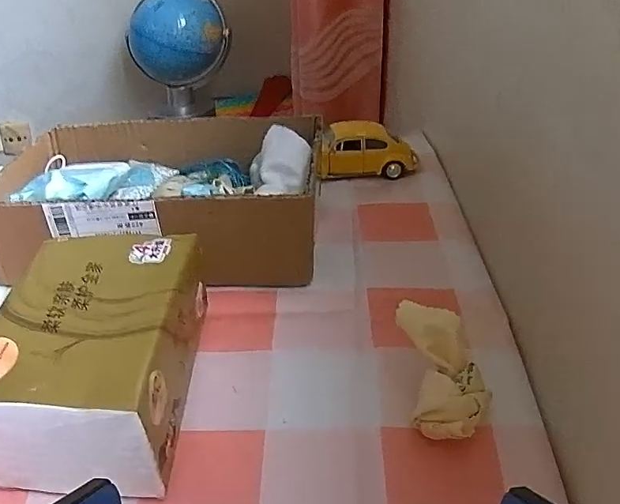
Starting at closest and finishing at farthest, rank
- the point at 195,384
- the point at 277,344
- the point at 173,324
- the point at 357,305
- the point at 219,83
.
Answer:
the point at 173,324, the point at 195,384, the point at 277,344, the point at 357,305, the point at 219,83

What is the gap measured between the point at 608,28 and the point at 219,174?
298 mm

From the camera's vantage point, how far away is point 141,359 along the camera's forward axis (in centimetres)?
23.1

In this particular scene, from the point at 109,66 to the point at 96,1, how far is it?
0.539 ft

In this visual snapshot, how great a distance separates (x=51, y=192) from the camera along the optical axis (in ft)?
1.211

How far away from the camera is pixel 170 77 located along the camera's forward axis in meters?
1.150

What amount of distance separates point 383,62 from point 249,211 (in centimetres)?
67.1

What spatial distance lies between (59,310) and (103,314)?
2.4cm

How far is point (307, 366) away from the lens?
30.8cm

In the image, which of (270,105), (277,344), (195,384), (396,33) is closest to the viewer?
(195,384)

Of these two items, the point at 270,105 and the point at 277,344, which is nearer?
the point at 277,344

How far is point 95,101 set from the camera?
1338 millimetres

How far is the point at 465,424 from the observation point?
0.247 m

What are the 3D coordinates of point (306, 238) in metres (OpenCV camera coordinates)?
(-0.002, -0.008, 0.349)

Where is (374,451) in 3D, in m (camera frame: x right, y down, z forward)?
(0.030, 0.091, 0.259)

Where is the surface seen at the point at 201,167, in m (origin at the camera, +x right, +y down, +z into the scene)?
(-0.086, -0.069, 0.460)

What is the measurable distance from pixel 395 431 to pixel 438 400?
0.094ft

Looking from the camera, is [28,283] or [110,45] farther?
[110,45]

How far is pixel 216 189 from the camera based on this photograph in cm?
40.2

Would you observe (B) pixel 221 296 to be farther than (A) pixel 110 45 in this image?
No

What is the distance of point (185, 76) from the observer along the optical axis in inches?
45.47

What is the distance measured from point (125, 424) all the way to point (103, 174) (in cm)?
22.4

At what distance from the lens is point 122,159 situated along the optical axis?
467 millimetres
